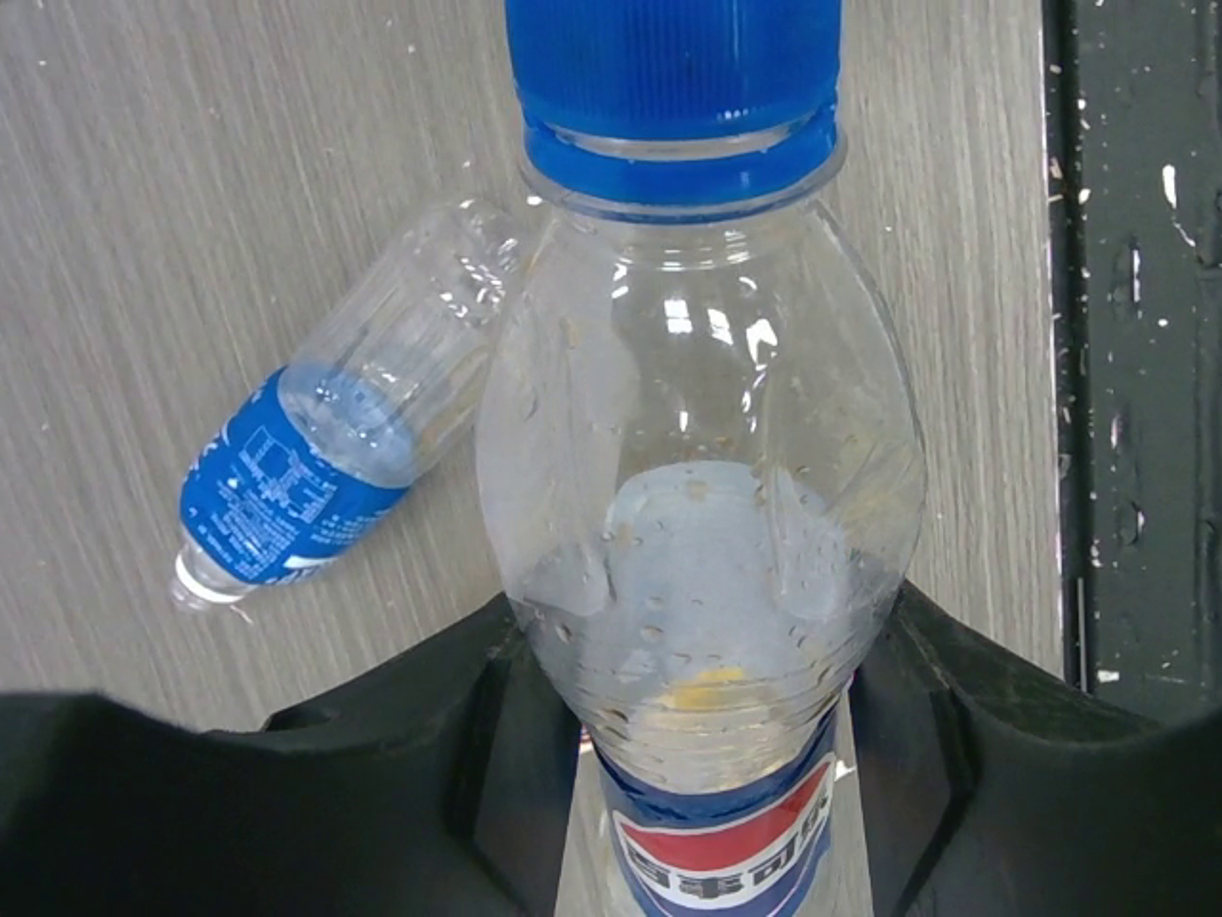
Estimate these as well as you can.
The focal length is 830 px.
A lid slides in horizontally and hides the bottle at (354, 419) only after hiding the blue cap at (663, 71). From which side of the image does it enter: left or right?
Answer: Right
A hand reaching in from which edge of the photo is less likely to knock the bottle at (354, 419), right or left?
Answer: Right
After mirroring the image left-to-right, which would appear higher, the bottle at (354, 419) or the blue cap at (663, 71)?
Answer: The blue cap
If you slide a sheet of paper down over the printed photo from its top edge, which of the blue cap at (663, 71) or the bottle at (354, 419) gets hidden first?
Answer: The blue cap
